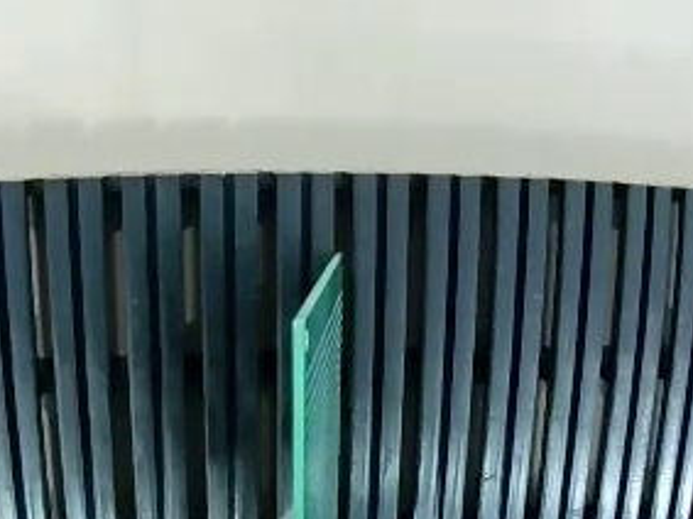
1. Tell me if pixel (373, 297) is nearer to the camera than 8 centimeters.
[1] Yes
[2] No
[2]
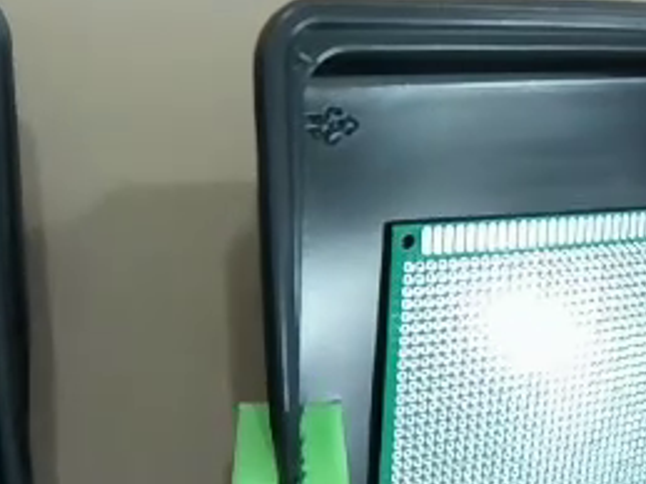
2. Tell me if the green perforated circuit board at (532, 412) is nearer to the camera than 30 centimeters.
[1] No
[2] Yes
[2]
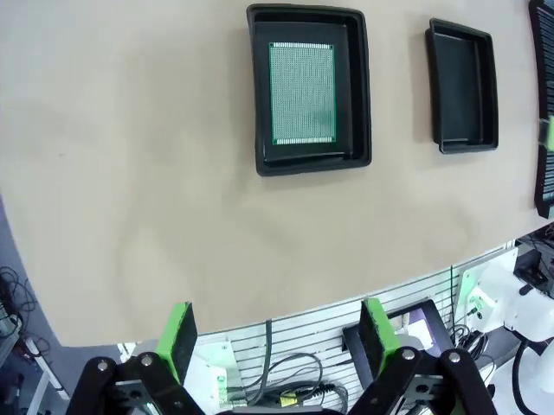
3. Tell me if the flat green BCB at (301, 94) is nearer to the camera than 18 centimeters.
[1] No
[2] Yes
[1]
